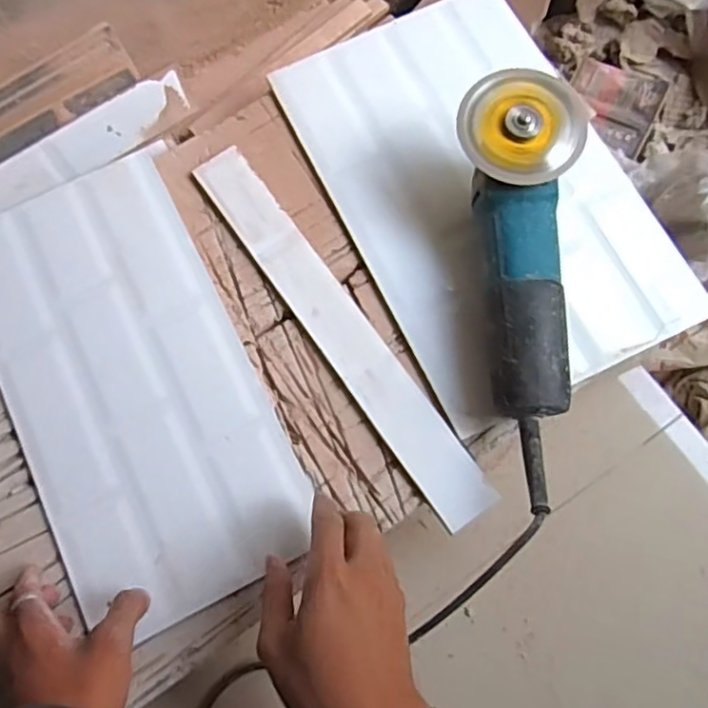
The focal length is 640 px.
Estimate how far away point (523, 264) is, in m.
0.460
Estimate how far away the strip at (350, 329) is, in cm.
55.8
